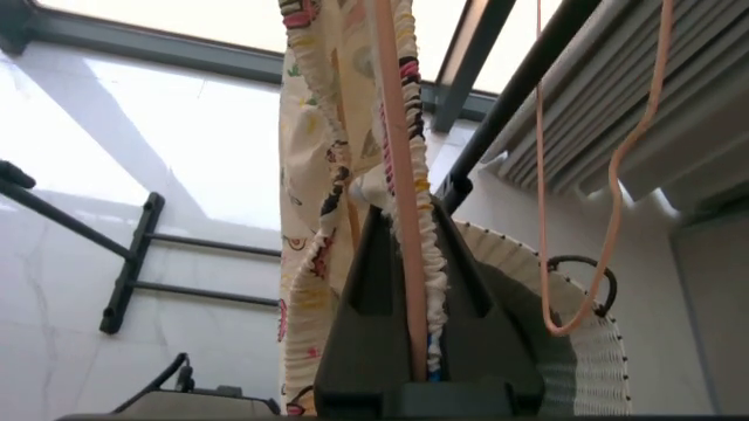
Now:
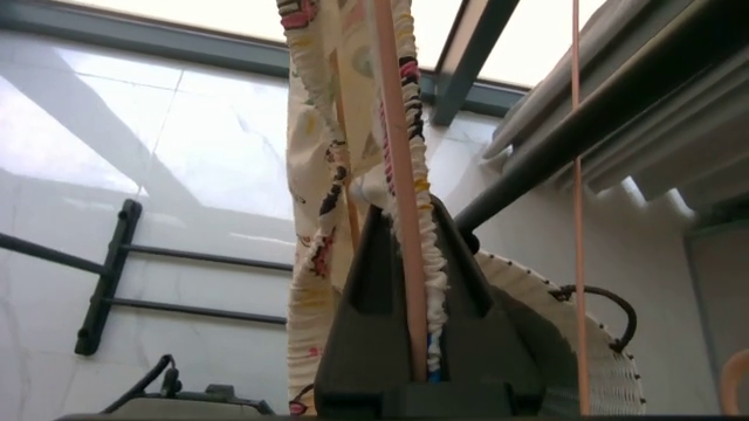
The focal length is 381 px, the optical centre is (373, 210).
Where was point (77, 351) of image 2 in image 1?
[102, 329]
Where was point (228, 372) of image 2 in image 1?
[241, 353]
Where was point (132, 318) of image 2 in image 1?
[153, 300]
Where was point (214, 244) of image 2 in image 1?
[231, 234]
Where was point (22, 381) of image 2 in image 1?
[49, 357]
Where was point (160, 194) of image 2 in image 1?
[182, 188]
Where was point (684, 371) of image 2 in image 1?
[673, 361]
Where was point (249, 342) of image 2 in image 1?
[262, 324]
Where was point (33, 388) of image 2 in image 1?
[59, 364]
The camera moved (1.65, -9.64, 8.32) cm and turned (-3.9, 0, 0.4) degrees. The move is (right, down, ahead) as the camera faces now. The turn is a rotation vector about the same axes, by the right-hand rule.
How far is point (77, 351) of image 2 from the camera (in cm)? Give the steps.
Match in image 1: (102, 329)
Lens distortion: small
Without the rotation = (102, 329) rotated by (3.9, 0, -0.4) degrees = (108, 303)
Shift in y = 303 - 351 = -48 px
Pixels from centre = 303 - 210 = 93 px
Depth = (focal length · move down - pixels from centre · move ahead) / shift = (381 · (-9.64) - 93 · 8.32) / (-48) = (-3672.84 - 773.76) / (-48) = -4446.6 / (-48) = 92.6 cm
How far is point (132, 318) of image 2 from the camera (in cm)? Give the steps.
Match in image 1: (153, 300)
Lens distortion: small
Without the rotation = (153, 300) rotated by (3.9, 0, -0.4) degrees = (157, 275)
Shift in y = 275 - 318 = -43 px
Pixels from centre = 275 - 210 = 65 px
Depth = (focal length · move down - pixels from centre · move ahead) / shift = (381 · (-9.64) - 65 · 8.32) / (-43) = (-3672.84 - 540.8) / (-43) = -4213.64 / (-43) = 98.0 cm
